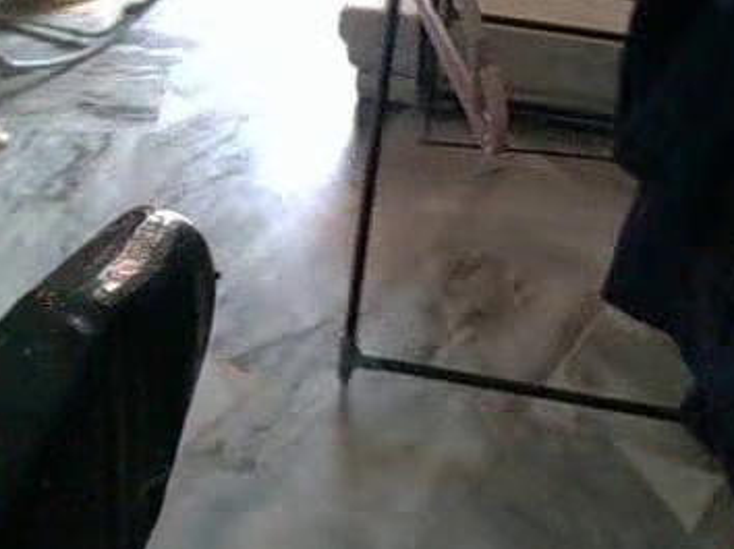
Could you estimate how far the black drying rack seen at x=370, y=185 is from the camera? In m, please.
Approximately 0.986 m.
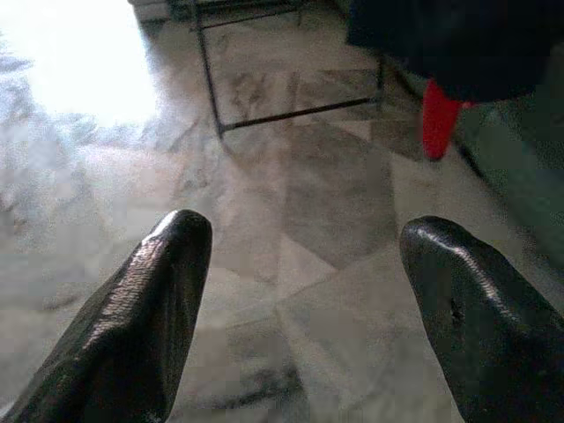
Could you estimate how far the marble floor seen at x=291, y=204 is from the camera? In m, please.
Approximately 0.913 m.
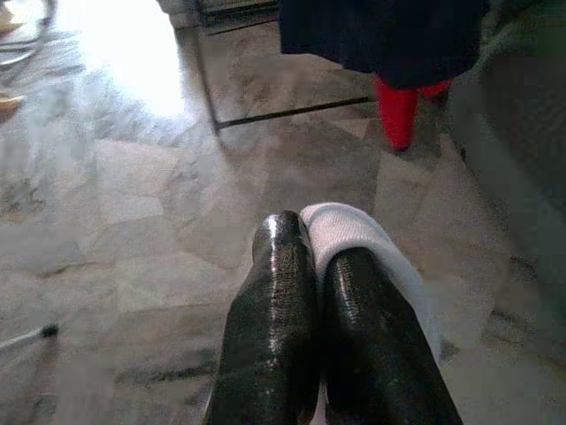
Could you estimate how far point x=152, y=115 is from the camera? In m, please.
Approximately 1.210 m.
